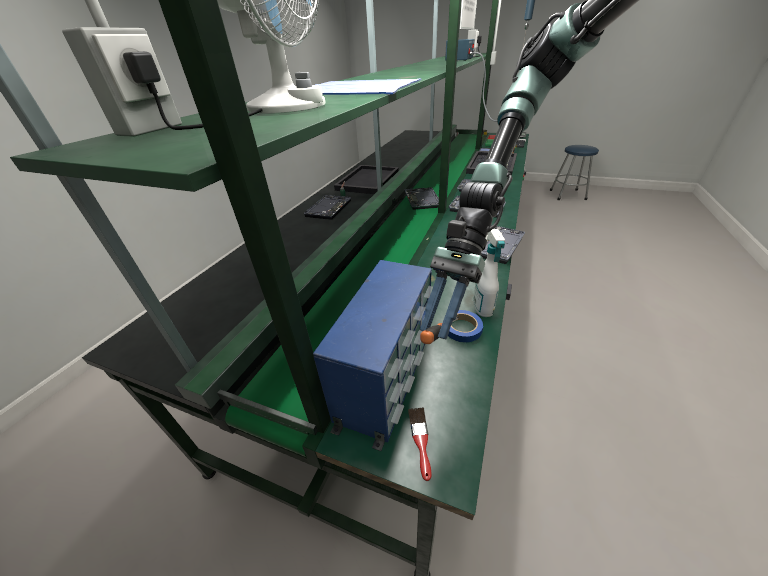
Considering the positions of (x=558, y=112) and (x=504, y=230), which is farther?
(x=558, y=112)

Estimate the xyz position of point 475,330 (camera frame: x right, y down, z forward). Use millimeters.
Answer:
(262, 122, 918)

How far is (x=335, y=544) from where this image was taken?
1.176 m

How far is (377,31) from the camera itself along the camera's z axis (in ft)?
12.072

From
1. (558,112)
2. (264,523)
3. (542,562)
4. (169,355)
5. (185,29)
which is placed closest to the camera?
(185,29)

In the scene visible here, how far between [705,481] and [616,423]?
32.5cm

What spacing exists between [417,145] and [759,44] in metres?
3.061

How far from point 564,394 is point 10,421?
9.205 ft

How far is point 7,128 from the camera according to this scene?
4.723 ft

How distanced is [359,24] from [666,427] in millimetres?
4590

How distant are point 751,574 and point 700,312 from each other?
1.480 meters

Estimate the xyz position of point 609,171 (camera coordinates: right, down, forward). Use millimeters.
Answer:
(2571, -1328, 3651)

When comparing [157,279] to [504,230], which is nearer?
[504,230]

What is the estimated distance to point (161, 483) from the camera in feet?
4.507

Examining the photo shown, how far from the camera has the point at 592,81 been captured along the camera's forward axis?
325.9cm

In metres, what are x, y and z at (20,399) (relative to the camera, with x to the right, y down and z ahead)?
(-1.866, 0.572, 1.644)

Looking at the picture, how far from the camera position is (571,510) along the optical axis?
1.223 m

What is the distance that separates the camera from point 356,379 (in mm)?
593

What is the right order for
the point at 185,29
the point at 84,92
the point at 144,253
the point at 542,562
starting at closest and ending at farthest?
the point at 185,29
the point at 542,562
the point at 84,92
the point at 144,253

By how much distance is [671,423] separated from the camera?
1.472 metres

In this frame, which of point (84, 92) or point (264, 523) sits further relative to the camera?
point (84, 92)

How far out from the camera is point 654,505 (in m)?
1.223

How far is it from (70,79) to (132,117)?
177.1 centimetres
